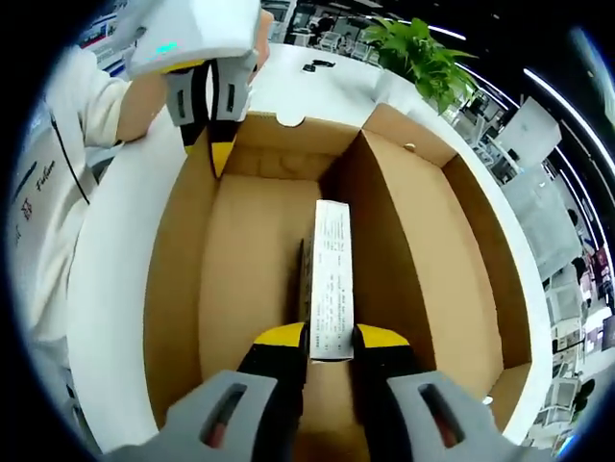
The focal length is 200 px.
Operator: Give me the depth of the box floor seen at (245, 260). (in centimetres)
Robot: 18.0
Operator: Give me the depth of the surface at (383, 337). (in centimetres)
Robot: 9.0
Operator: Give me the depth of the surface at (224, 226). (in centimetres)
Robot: 18.9
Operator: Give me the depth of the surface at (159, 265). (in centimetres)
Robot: 8.1
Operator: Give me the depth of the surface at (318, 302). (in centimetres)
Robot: 11.4
